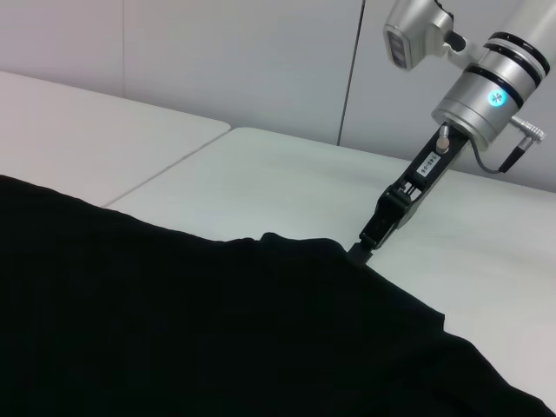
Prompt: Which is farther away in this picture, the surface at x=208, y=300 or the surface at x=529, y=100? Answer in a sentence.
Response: The surface at x=529, y=100 is farther.

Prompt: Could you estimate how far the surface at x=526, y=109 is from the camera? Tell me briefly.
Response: Roughly 74.0 centimeters from the viewpoint.

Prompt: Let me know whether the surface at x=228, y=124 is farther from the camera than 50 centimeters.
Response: yes

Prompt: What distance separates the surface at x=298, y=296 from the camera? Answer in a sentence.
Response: I'd say 42.2 centimeters.

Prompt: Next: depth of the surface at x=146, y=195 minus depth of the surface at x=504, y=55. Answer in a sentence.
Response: It's 13.4 centimeters deeper.

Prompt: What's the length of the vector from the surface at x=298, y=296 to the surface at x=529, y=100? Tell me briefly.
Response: Close to 50.7 centimeters.

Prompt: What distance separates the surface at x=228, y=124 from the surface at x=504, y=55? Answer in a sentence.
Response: The distance is about 50.5 centimeters.

